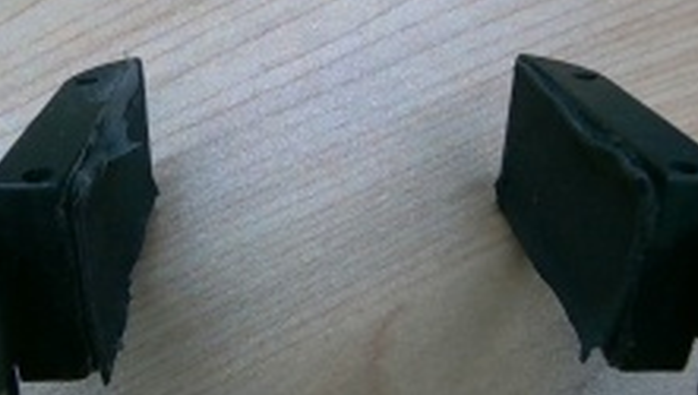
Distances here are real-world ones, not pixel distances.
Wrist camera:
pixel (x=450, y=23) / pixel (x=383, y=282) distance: 0.05m
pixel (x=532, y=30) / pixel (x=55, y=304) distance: 0.09m
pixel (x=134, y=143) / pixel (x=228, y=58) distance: 0.03m
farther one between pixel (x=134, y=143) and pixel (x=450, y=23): pixel (x=450, y=23)
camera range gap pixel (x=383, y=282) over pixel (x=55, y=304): 0.03m
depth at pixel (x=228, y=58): 0.12m
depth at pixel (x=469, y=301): 0.11m
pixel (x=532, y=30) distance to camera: 0.12m
